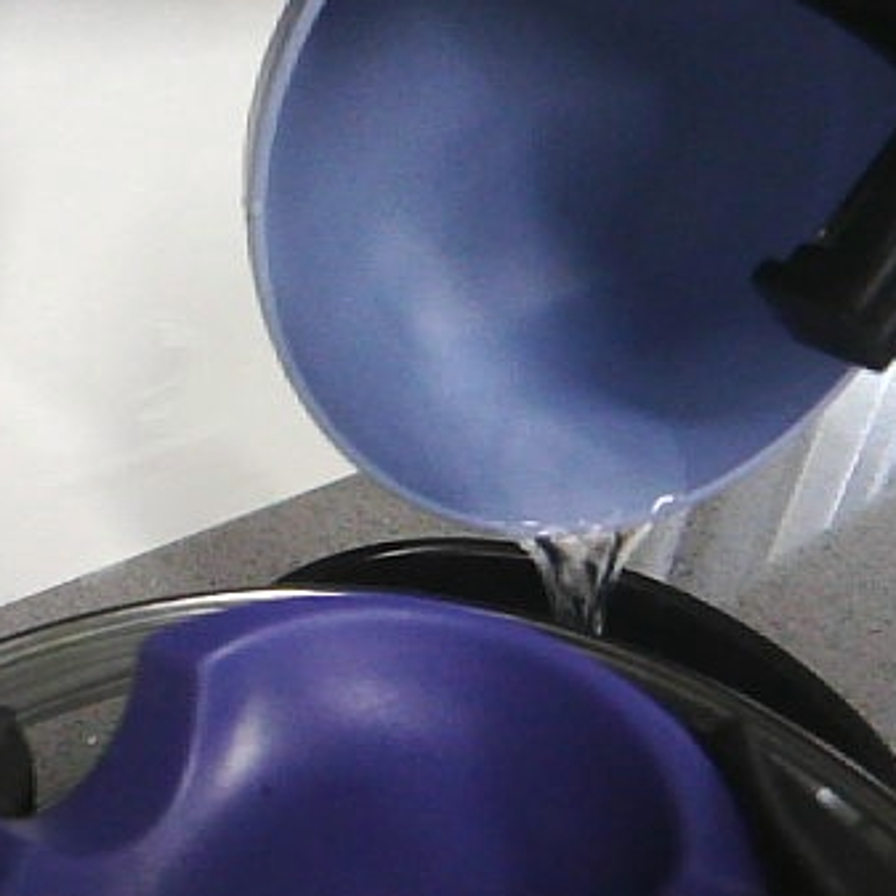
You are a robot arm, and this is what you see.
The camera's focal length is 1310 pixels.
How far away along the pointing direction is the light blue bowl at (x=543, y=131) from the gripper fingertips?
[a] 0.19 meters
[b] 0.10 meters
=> a
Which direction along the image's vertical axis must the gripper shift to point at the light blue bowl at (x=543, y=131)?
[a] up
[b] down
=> a
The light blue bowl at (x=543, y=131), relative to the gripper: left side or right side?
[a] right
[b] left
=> a
